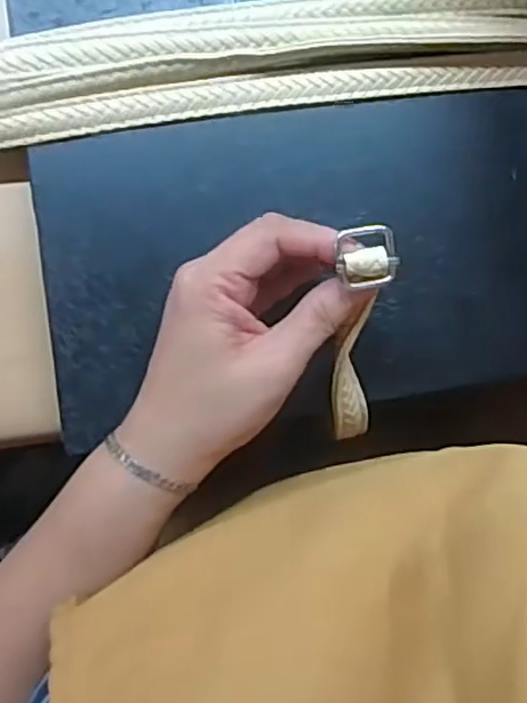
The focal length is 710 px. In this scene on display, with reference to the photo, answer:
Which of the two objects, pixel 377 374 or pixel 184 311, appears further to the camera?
pixel 377 374

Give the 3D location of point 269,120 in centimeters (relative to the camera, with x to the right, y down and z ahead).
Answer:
(0.4, -12.1, 36.1)

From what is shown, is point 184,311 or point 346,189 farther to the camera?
point 346,189

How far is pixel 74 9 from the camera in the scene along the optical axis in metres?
0.358

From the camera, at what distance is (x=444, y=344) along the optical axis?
1.200 ft

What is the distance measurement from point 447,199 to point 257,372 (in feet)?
0.485

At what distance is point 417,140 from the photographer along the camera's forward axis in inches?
14.32

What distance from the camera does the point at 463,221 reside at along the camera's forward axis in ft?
1.194

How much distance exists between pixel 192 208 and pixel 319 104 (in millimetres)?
86

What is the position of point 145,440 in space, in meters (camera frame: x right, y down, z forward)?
(-0.048, 0.036, 0.316)

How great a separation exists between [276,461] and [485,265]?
0.696ft

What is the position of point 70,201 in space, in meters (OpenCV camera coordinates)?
(-0.094, -0.076, 0.359)

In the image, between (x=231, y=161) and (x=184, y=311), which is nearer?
(x=184, y=311)

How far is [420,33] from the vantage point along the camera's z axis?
35.4 cm

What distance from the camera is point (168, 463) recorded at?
1.021 feet

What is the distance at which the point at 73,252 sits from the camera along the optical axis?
0.362 meters

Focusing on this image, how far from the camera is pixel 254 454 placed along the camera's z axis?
1.636 ft

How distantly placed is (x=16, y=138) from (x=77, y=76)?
0.043 meters

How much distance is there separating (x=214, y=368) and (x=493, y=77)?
216 millimetres

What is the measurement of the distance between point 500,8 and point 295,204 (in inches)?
5.98

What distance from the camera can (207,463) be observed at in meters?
0.318
